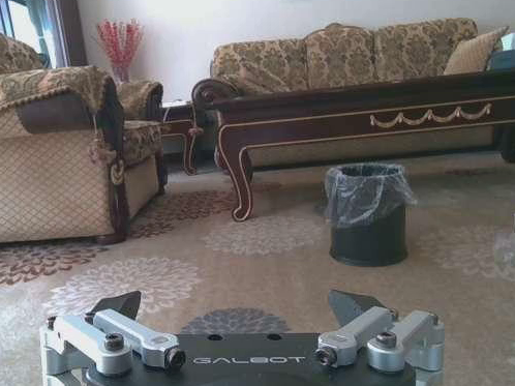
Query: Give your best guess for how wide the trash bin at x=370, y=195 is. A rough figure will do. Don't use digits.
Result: Twenty-one centimetres
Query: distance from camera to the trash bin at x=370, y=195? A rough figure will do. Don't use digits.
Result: One hundred eleven centimetres
